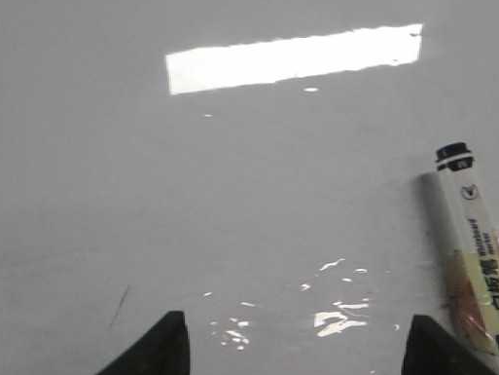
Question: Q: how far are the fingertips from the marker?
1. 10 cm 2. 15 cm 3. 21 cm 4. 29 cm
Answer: 1

